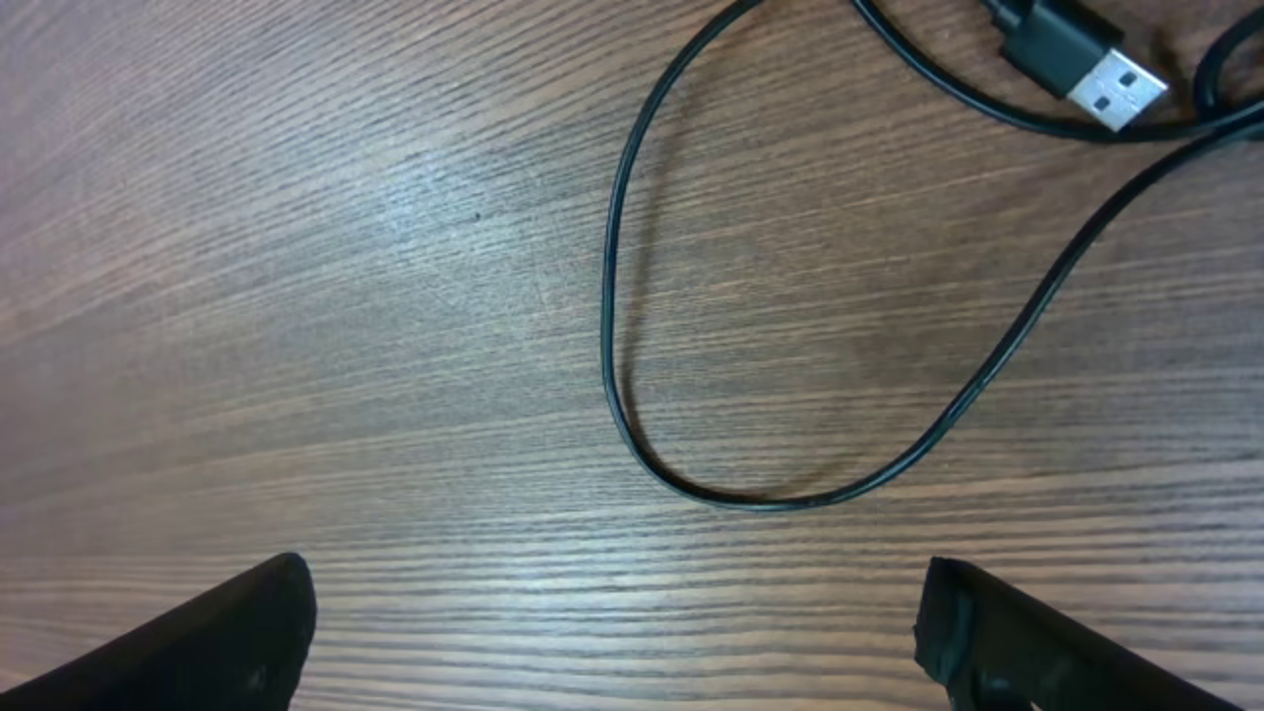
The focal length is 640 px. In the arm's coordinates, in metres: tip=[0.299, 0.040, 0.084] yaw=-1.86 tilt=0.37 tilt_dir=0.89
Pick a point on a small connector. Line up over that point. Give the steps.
Small connector: at (1063, 40)
Spot straight below the gripper: (742, 386)
Offset right in the picture ~ 0.062 m
Offset up in the picture ~ 0.084 m
Picture right, in the arm's axes = (cos(yaw), sin(yaw)) = (cos(-1.86), sin(-1.86)) = (-0.285, -0.958)
Picture up, in the arm's axes = (-sin(yaw), cos(yaw)) = (0.958, -0.285)
Move = offset right * picture right + offset up * picture up = 0.062 * (-0.285, -0.958) + 0.084 * (0.958, -0.285) = (0.063, -0.083) m
Goal = tip + move = (0.299, 0.040) + (0.063, -0.083) = (0.362, -0.043) m
Distance to move = sqrt(0.063**2 + (-0.083)**2) = 0.104 m
Already lined up (within 0.02 m)? 0.104 >= 0.02, so no
